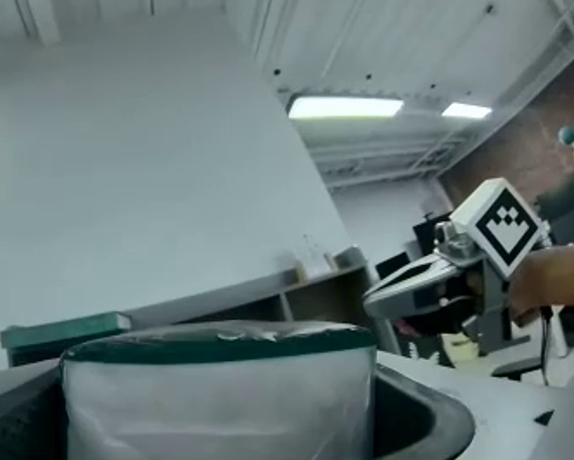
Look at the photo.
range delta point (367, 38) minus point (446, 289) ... 173.3 centimetres.
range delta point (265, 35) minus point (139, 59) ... 68.3 centimetres.
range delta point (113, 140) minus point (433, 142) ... -349.8 centimetres.
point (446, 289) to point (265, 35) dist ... 199.3 centimetres.
